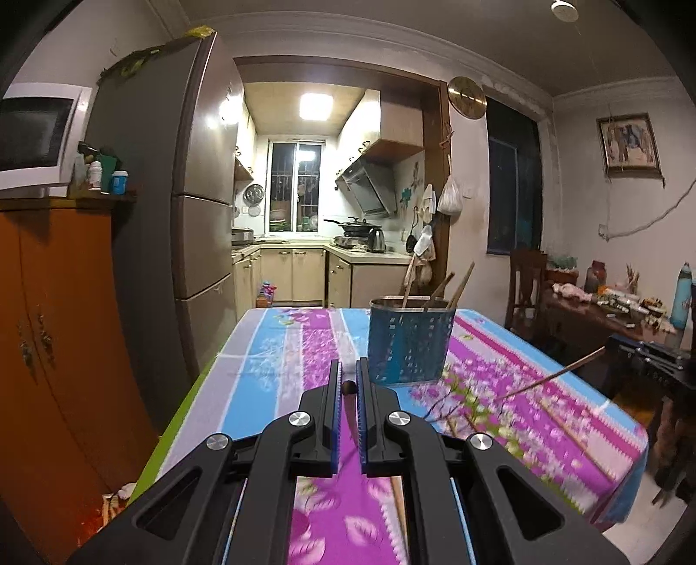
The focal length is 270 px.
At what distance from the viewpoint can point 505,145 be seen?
1.676 m

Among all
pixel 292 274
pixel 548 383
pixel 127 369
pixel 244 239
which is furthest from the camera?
pixel 292 274

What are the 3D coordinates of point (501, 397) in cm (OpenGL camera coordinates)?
(27.3, -18.0, -39.5)

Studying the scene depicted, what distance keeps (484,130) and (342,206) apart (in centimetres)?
232.7

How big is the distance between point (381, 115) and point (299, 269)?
206.2cm

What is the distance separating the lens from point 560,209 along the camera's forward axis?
181.6cm

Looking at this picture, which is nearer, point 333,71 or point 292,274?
point 333,71

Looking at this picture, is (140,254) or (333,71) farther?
(333,71)

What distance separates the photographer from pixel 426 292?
6.095ft

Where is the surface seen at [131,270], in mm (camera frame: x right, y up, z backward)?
(-772, 94, -727)

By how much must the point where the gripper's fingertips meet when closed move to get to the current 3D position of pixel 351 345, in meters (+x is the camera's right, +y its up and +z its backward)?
(0.010, -0.077, -0.474)

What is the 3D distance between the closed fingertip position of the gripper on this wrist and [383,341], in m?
0.309

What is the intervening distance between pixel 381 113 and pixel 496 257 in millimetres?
1379

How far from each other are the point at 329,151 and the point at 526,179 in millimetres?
2628

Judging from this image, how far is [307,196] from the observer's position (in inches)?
141.41

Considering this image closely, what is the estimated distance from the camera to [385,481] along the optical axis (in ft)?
0.816

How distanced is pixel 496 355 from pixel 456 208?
127.9 centimetres

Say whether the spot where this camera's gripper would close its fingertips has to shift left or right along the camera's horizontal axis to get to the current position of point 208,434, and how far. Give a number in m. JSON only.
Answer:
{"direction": "left", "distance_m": 0.189}

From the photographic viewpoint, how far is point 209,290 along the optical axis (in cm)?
99.3

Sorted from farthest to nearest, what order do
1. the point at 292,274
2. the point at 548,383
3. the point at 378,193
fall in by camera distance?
the point at 292,274, the point at 378,193, the point at 548,383

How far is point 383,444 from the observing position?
70mm

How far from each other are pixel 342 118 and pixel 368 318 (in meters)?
2.866

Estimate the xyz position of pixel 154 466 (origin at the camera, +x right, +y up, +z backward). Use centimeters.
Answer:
(-23.4, -20.7, -21.2)

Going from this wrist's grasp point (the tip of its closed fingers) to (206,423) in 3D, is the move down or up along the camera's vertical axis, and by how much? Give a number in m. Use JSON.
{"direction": "down", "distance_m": 0.148}

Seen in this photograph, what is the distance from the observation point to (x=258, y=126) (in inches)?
109.91

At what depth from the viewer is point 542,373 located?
1.502 feet

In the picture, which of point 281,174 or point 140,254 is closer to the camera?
point 140,254
